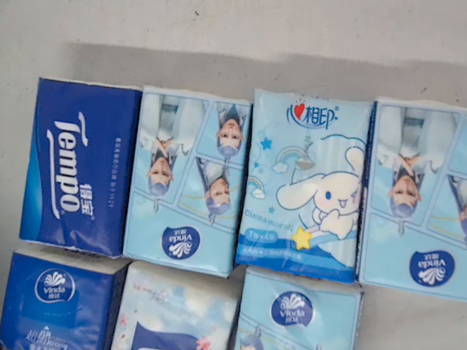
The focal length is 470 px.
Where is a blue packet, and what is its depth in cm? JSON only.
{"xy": [307, 154], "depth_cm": 20.0}
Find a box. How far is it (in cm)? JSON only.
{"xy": [433, 145], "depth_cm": 19.4}
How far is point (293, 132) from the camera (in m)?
0.202
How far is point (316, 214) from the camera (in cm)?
20.1
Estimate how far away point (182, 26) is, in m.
0.243
